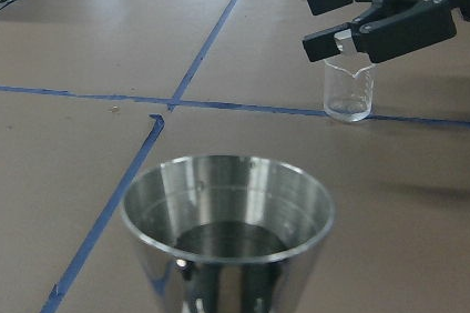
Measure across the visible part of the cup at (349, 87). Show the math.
True span ≈ 4.5 cm
Endpoints: (324, 87), (373, 87)
Apparent span = 373 − 324 = 49 px
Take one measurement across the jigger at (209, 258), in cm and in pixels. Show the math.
True span ≈ 5.8 cm
Endpoints: (139, 258), (315, 258)
Apparent span = 315 − 139 = 176 px
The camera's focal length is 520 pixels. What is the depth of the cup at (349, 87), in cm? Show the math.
Distance from the camera = focal length × true span / apparent span = 520 × 4.5 / 49 = 47.8 cm
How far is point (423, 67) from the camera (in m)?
0.592
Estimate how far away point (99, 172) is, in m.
0.474
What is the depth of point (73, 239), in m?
0.403
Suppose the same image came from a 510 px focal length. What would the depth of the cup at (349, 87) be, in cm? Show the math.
Distance from the camera = focal length × true span / apparent span = 510 × 4.5 / 49 = 46.8 cm
